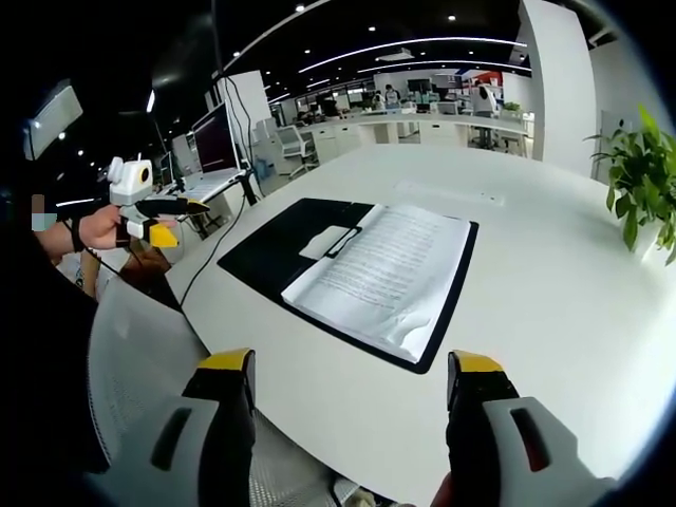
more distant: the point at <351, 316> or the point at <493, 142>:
the point at <493, 142>
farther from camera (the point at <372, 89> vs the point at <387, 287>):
the point at <372, 89>
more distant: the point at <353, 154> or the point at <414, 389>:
the point at <353, 154>
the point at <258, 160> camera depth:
372.7 cm
